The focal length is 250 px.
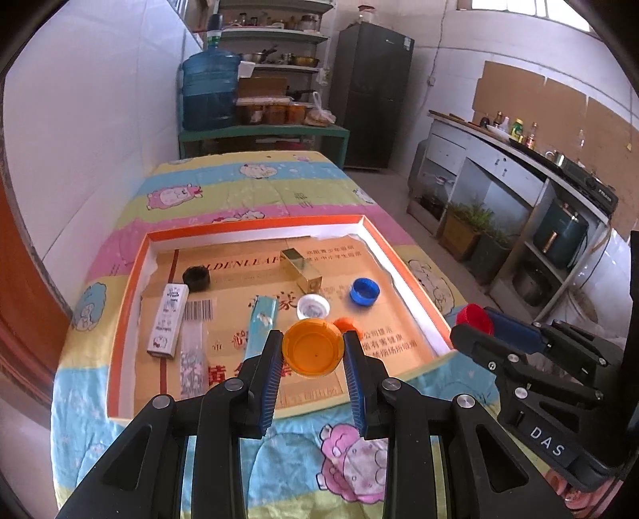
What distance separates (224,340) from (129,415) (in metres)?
0.113

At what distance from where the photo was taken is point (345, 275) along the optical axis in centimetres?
28.5

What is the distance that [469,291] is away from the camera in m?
1.103

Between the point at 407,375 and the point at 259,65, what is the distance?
2255 millimetres

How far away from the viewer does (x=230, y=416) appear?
0.064 m

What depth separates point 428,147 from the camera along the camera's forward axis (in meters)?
1.302

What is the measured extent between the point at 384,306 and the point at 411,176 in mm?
1825

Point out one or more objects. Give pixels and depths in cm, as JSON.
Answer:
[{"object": "shiny gold block", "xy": [302, 270], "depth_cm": 25.3}, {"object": "white carton", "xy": [168, 319], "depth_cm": 19.3}, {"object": "shallow orange-rimmed cardboard box", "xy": [256, 224], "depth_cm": 30.2}, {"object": "black cap", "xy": [196, 278], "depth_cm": 23.8}, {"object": "round orange plastic lid", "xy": [312, 348], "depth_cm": 11.9}]

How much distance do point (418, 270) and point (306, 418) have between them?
24.4cm

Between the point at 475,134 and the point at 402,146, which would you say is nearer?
the point at 475,134

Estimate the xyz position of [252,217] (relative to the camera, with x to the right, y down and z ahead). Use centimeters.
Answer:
(-9.4, -8.4, 35.8)

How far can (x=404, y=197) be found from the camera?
6.094 feet

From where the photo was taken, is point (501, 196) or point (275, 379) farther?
point (501, 196)

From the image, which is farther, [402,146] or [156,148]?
[402,146]

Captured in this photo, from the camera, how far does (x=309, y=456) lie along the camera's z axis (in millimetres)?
143

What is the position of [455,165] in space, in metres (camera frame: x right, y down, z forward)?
(0.803, -0.617, 1.142)

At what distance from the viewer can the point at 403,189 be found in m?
1.997

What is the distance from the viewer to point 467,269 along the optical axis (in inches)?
47.70
